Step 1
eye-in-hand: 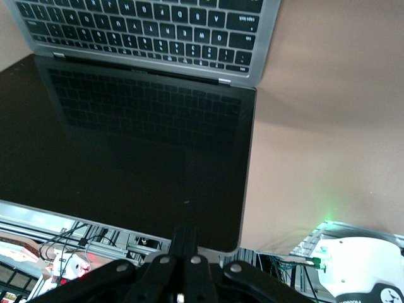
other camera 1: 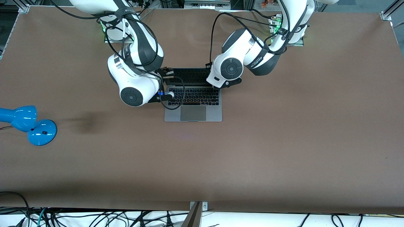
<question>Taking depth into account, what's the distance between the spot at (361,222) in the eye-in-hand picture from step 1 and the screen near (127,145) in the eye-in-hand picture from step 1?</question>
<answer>49.4 cm</answer>
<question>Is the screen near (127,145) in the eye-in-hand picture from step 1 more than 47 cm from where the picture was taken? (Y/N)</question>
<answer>N</answer>
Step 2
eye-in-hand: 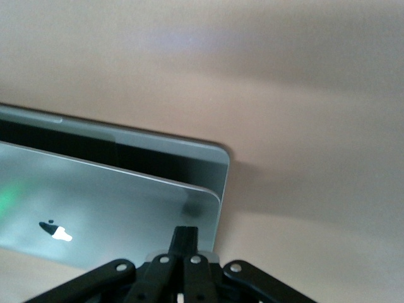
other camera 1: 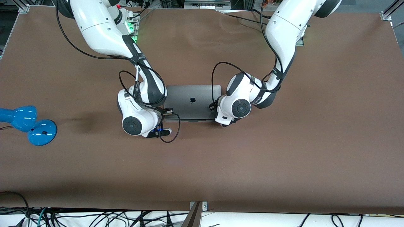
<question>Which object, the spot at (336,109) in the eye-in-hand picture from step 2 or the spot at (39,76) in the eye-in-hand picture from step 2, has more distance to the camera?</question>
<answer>the spot at (39,76) in the eye-in-hand picture from step 2</answer>
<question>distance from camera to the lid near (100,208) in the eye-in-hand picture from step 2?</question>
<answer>19.1 cm</answer>
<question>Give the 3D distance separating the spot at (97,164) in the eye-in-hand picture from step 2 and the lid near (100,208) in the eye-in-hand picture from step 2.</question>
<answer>4.8 cm</answer>
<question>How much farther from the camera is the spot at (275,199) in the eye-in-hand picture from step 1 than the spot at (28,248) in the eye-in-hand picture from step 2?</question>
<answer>20.9 cm</answer>
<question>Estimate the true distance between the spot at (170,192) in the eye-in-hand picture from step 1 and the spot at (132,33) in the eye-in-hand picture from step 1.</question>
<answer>19.5 cm</answer>
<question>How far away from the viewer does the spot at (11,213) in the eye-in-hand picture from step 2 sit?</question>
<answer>22.7 cm</answer>
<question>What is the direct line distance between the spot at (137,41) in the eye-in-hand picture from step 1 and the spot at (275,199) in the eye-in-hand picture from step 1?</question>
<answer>37.3 cm</answer>
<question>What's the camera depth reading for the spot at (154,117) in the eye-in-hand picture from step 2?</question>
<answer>17.2 cm</answer>
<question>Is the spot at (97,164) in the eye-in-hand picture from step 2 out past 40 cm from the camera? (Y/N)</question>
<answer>N</answer>
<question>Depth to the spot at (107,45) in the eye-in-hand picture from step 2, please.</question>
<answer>15.1 cm</answer>
